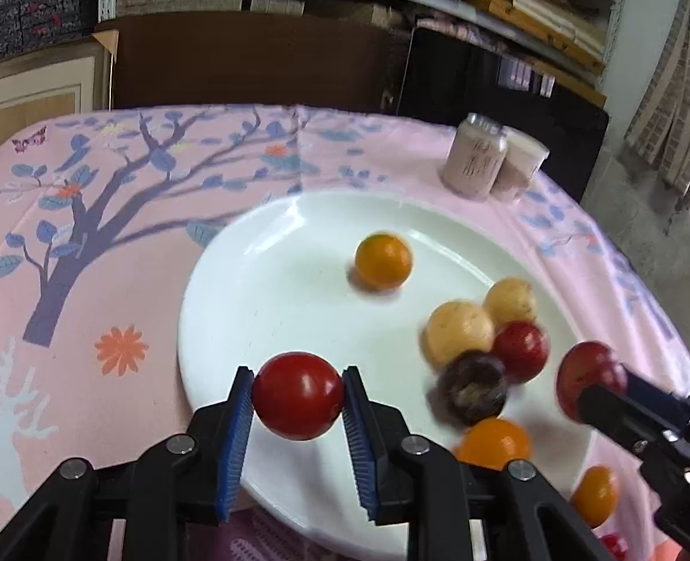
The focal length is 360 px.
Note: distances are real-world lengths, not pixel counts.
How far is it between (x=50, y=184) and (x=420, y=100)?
1009 millimetres

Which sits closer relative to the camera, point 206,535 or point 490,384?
point 206,535

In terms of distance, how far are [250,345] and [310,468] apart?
74mm

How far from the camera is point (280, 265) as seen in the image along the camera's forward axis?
228mm

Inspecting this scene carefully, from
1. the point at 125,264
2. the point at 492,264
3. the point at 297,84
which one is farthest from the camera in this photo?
the point at 297,84

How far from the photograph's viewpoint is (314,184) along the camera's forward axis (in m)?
0.343

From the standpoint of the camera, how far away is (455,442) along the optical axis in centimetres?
17.2

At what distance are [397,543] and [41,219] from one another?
1.126 feet

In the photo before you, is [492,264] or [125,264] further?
[492,264]

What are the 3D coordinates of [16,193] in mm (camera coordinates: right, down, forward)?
(-326, -93, 238)

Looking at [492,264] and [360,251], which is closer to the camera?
[360,251]

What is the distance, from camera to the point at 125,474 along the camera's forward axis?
0.212ft

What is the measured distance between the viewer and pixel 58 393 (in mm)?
137

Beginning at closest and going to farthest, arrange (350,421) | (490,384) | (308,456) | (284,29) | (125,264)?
(350,421) < (308,456) < (490,384) < (125,264) < (284,29)

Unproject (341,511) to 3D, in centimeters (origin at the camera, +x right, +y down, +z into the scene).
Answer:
(0.1, 9.2, 12.2)

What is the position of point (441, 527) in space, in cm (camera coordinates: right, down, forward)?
(2.0, 4.6, 5.4)

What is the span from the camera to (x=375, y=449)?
7.8cm

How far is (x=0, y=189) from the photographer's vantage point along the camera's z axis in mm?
235

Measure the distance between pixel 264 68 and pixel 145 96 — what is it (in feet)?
1.178

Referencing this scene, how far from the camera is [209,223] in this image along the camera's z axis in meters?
0.262

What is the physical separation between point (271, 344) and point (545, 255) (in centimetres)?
31.9

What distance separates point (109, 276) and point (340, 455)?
0.605 feet

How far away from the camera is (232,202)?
0.290 meters
